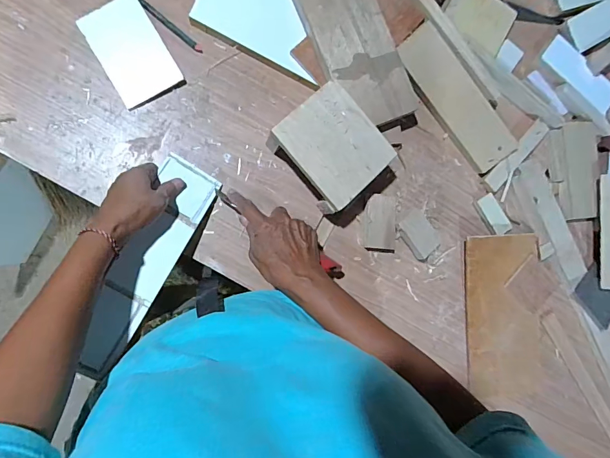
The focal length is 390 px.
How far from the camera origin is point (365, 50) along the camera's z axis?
50.1 centimetres

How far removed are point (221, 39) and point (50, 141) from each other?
24.8cm

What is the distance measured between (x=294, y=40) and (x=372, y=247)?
0.283 m

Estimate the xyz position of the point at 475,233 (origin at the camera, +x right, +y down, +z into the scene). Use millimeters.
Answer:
(233, 6, 559)

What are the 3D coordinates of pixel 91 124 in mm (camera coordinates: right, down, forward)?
(-265, -129, 470)

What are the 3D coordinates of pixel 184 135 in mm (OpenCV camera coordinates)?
(-154, -118, 490)

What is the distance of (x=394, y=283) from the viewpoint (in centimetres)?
53.9

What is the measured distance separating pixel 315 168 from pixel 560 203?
381 mm

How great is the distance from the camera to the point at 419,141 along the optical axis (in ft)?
1.804

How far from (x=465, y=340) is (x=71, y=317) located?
47.9 cm

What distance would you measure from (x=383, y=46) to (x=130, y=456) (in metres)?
0.501

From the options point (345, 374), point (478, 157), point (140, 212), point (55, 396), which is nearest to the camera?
point (345, 374)

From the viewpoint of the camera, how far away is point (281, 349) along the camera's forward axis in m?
0.288

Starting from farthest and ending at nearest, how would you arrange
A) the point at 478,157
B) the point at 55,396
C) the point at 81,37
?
the point at 478,157 → the point at 81,37 → the point at 55,396

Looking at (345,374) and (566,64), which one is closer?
(345,374)

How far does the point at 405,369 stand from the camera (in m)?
0.345

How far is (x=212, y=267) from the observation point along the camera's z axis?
0.492 metres

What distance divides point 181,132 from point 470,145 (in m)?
0.391

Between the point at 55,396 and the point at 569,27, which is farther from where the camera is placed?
the point at 569,27

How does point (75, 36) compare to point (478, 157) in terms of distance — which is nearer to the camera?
point (75, 36)

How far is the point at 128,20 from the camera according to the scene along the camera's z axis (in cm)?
47.4

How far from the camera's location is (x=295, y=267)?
1.365 ft

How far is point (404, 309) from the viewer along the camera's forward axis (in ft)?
1.775
